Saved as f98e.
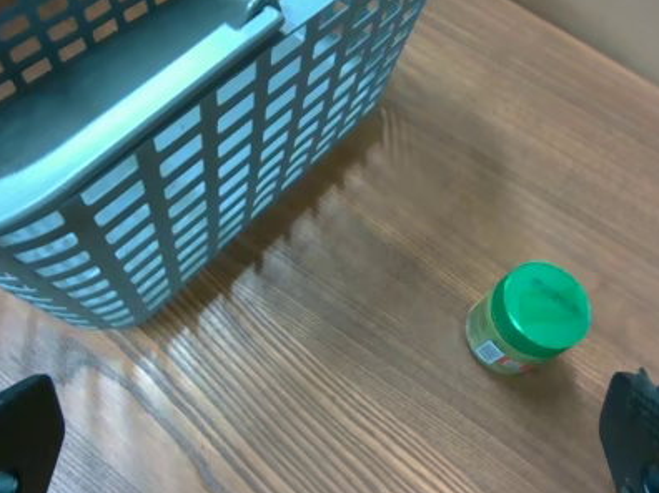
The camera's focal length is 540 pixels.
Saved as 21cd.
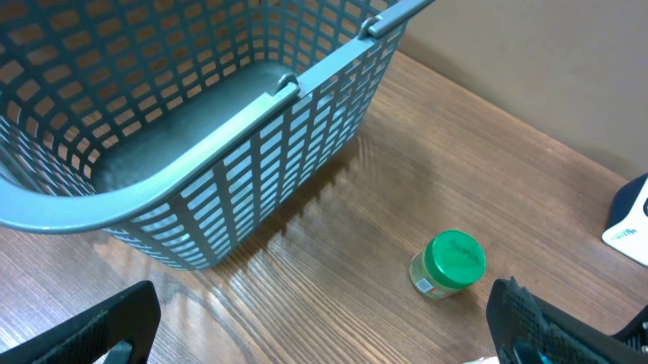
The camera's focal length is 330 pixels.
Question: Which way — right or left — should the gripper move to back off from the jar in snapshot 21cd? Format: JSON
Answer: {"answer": "left"}

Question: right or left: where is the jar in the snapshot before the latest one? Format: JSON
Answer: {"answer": "right"}

